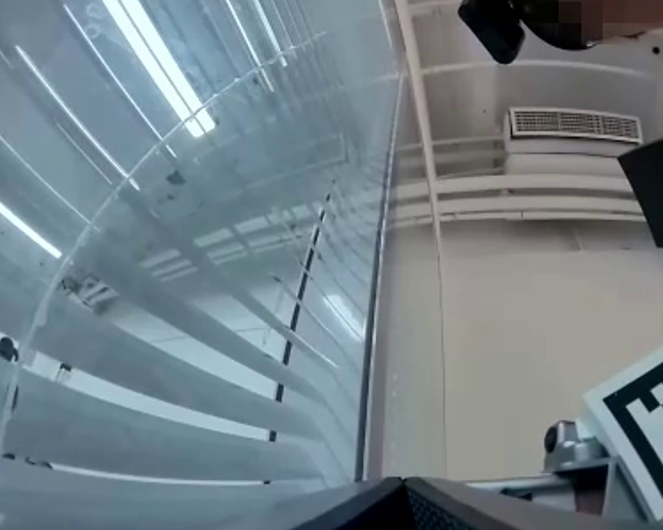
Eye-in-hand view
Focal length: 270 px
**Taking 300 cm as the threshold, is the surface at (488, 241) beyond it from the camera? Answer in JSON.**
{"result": false}

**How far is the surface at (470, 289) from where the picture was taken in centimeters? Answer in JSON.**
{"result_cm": 170}

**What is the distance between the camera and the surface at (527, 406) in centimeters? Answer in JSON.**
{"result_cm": 112}

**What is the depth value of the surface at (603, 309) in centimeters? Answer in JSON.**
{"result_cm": 128}

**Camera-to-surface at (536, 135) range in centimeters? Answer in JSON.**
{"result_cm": 138}

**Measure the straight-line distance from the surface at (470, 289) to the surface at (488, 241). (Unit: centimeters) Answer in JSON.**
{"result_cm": 49}

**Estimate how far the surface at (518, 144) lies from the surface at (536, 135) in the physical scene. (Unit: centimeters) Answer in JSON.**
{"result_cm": 13}

